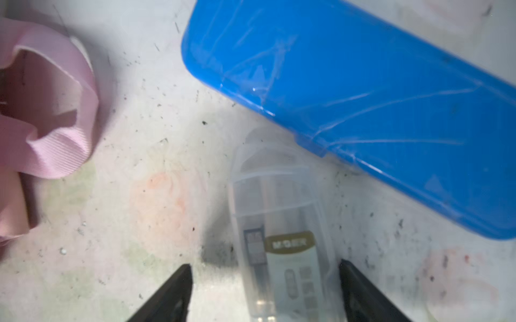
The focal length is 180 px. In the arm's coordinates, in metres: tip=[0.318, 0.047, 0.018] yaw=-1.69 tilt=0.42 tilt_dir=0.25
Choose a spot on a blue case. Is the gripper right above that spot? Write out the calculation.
Blue case: at (375, 98)
Spot straight below the gripper: (262, 264)
Offset right in the image ≈ 0.049 m
Offset up in the image ≈ 0.078 m
Image right, in the arm's axes = (cos(yaw), sin(yaw)) = (cos(-1.69), sin(-1.69)) = (-0.119, -0.993)
Image up, in the arm's axes = (-sin(yaw), cos(yaw)) = (0.993, -0.119)
Move = offset right × image right + offset up × image up = 0.049 × (-0.119, -0.993) + 0.078 × (0.993, -0.119) = (0.072, -0.058) m
New position = tip + move = (0.318, 0.047) + (0.072, -0.058) = (0.390, -0.011) m
Length of the move = √(0.072² + (-0.058)²) = 0.092 m
Lined up (within 0.02 m)? 0.092 ≥ 0.02, so no
